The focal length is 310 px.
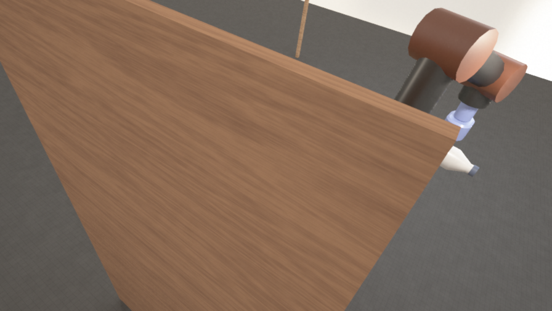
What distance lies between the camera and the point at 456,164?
805mm

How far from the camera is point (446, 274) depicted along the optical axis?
1.73 m

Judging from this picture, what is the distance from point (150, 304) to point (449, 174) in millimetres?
2242

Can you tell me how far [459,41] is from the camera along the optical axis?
0.47 metres

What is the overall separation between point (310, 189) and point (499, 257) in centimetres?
213.3

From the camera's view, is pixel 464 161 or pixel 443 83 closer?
pixel 443 83

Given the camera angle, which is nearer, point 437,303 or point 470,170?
point 470,170

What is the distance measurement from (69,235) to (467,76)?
6.202 ft

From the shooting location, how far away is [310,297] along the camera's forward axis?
40.6cm

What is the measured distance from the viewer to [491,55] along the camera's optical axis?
565mm

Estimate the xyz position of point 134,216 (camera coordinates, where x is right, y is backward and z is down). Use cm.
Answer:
(-30.6, -66.5, 13.1)

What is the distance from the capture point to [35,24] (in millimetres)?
466

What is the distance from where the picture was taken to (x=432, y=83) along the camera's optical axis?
0.52 m

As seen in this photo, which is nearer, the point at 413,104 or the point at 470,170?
the point at 413,104

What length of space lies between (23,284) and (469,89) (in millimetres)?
1921

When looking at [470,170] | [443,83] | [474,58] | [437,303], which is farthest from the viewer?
[437,303]

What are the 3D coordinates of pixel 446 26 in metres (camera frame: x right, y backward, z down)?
(0.269, -0.485, -0.203)

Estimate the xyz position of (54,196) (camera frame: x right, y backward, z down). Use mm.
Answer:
(-1300, -1803, 241)

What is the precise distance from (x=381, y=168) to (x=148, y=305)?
3.785 feet

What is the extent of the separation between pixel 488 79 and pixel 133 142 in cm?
67.5

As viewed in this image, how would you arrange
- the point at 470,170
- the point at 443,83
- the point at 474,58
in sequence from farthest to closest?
the point at 470,170 > the point at 443,83 > the point at 474,58

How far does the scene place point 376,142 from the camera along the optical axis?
0.758 feet

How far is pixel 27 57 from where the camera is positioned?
1.818ft
